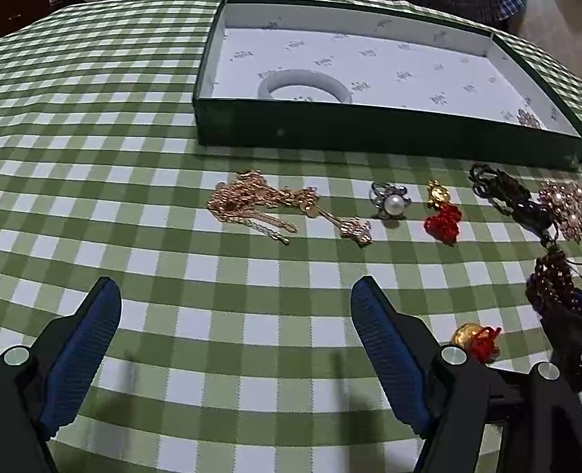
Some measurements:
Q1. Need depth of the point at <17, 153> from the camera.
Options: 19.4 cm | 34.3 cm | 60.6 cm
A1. 19.4 cm

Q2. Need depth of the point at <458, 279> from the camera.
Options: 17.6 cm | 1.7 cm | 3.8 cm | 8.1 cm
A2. 17.6 cm

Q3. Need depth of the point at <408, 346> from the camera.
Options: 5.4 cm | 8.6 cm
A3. 8.6 cm

